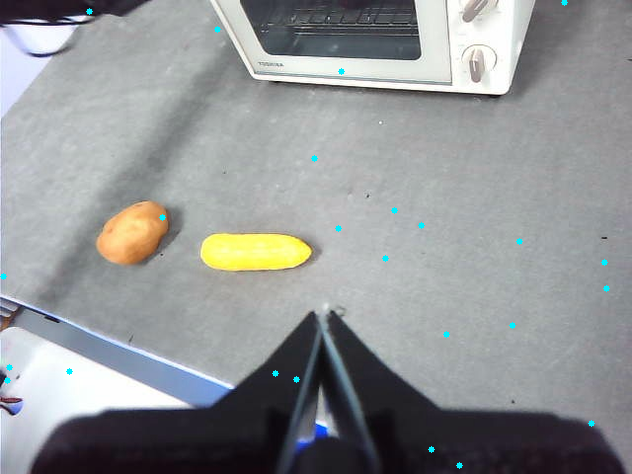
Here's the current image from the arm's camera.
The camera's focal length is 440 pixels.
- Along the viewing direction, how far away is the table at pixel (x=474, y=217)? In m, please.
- approx. 0.487 meters
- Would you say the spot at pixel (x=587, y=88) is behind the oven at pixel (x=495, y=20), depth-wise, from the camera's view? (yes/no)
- yes
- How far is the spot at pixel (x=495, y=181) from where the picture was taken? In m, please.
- approx. 0.500 meters
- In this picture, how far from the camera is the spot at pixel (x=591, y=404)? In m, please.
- approx. 0.376 meters
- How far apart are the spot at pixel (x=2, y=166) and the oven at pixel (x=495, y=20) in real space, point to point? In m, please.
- approx. 0.807 meters
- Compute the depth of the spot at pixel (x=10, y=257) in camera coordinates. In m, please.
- approx. 0.661 meters
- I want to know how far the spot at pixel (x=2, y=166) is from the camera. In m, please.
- approx. 0.777 meters
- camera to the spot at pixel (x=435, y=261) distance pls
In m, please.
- approx. 0.475 meters
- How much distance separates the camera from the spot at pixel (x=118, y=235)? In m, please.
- approx. 0.547 meters
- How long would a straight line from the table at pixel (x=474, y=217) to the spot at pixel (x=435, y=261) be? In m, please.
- approx. 0.066 meters
